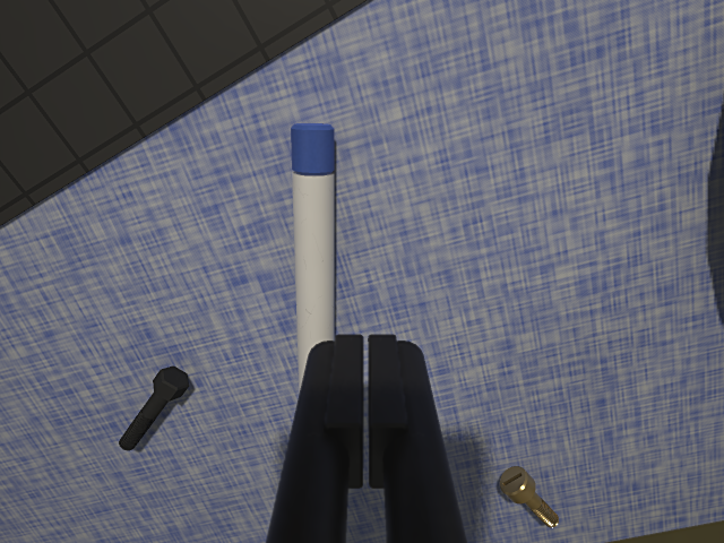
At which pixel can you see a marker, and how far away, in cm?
(313,234), 12.5 cm

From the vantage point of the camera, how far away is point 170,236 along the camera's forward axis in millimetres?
137

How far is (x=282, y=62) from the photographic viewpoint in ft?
0.39

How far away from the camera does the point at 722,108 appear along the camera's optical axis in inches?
4.84

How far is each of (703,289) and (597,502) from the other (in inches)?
3.63

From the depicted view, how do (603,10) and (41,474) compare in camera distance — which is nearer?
(603,10)

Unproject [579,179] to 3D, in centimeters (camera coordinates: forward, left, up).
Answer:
(13.0, -6.2, 2.6)

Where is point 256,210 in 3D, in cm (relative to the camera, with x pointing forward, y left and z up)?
(13.4, 3.1, 1.8)

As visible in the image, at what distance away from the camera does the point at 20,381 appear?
0.16m

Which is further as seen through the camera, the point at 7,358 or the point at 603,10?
the point at 7,358

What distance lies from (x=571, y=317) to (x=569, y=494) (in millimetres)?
78

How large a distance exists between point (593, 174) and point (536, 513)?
0.12 metres

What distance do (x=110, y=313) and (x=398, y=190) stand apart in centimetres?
10.1

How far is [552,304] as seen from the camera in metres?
0.14

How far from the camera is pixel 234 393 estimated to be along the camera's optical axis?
15.8 centimetres

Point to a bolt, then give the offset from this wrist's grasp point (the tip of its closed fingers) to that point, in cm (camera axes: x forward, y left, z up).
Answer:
(164, 391), offset (4.5, 6.5, -1.9)

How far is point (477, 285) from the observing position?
14.3 cm

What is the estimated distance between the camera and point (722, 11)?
0.376 feet

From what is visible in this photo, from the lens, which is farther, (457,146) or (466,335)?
(466,335)
